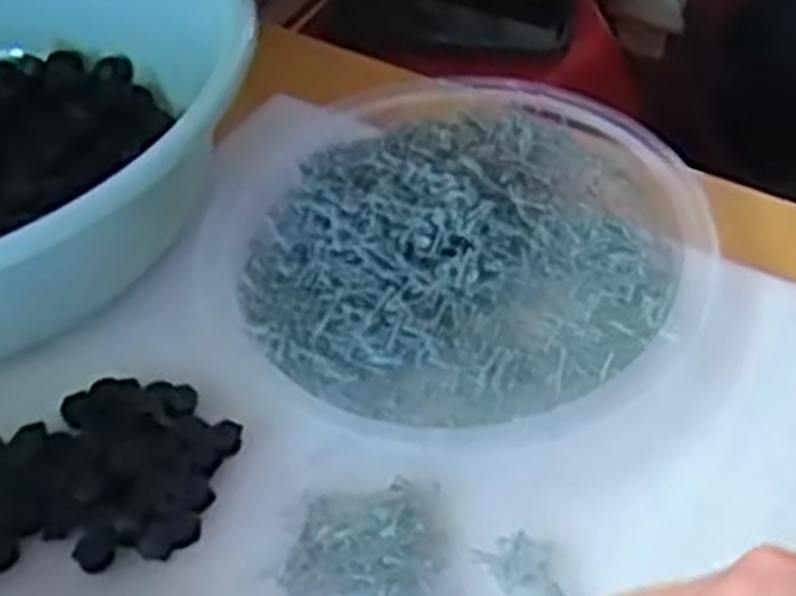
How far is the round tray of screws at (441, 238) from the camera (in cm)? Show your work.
Edge pixels: (225, 261), (720, 261)
True size: about 24.7 cm
Apparent size = 720 - 225 = 495 px
Focal length: about 1130 px
Depth = focal length * true size / apparent size = 1130 * 24.7 / 495 = 56.4 cm
